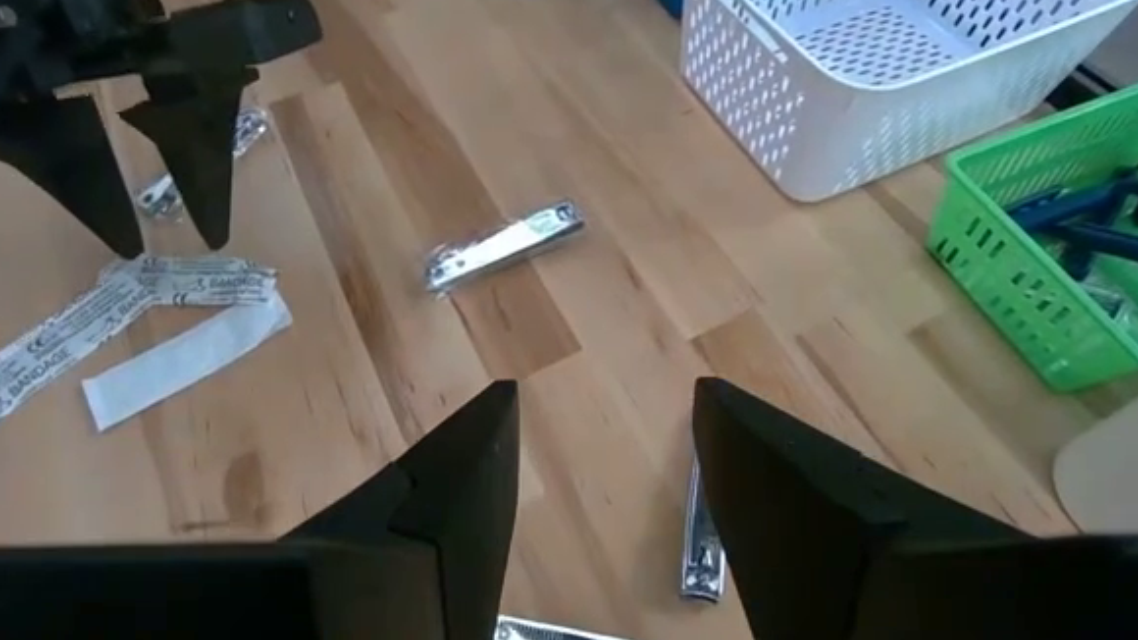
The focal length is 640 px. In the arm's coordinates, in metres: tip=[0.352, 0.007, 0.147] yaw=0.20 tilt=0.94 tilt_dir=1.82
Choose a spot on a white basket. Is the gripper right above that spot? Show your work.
White basket: at (878, 46)
Going straight down, the gripper lands at: (607, 568)
Gap right in the picture: about 0.180 m
Gap up in the picture: about 0.299 m
Picture right, in the arm's axes = (cos(yaw), sin(yaw)) = (cos(0.20), sin(0.20)) = (0.980, 0.199)
Picture up, in the arm's axes = (-sin(yaw), cos(yaw)) = (-0.199, 0.980)
Move = gap right * picture right + gap up * picture up = 0.180 * (0.980, 0.199) + 0.299 * (-0.199, 0.980) = (0.117, 0.329) m
Goal = tip + move = (0.352, 0.007) + (0.117, 0.329) = (0.469, 0.336) m
Length of the move = sqrt(0.117^2 + 0.329^2) = 0.349 m
Lined up (within 0.02 m)? 0.349 >= 0.02, so no
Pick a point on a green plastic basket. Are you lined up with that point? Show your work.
Green plastic basket: at (1068, 152)
Going straight down, the gripper lands at: (607, 568)
Gap right in the picture: about 0.231 m
Gap up in the picture: about 0.182 m
Picture right, in the arm's axes = (cos(yaw), sin(yaw)) = (cos(0.20), sin(0.20)) = (0.980, 0.199)
Picture up, in the arm's axes = (-sin(yaw), cos(yaw)) = (-0.199, 0.980)
Move = gap right * picture right + gap up * picture up = 0.231 * (0.980, 0.199) + 0.182 * (-0.199, 0.980) = (0.190, 0.224) m
Goal = tip + move = (0.352, 0.007) + (0.190, 0.224) = (0.542, 0.231) m
Length of the move = sqrt(0.190^2 + 0.224^2) = 0.294 m
Lined up (within 0.02 m)? 0.294 >= 0.02, so no
